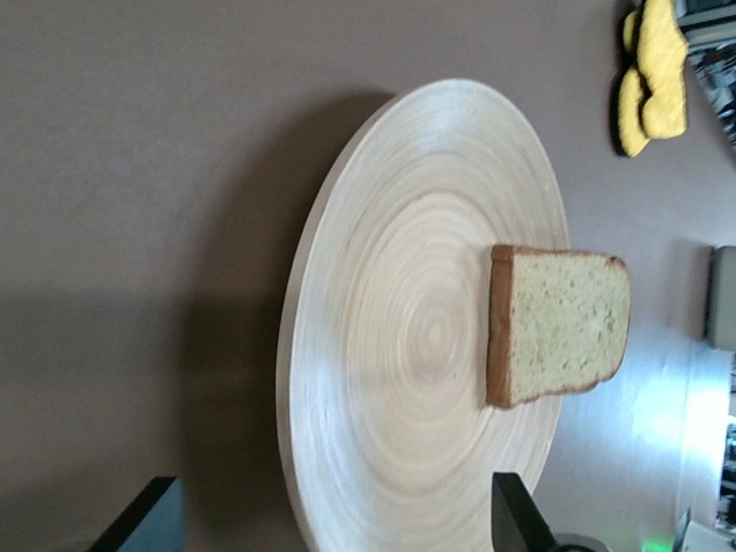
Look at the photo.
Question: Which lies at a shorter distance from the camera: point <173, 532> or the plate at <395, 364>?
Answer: Point <173, 532>

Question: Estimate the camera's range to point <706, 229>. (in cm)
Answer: 115.2 centimeters

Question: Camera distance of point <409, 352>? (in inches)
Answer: 12.1 inches

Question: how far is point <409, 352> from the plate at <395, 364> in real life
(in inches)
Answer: 0.6 inches

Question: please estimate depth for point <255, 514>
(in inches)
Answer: 9.6 inches

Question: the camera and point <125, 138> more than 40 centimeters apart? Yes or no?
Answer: No

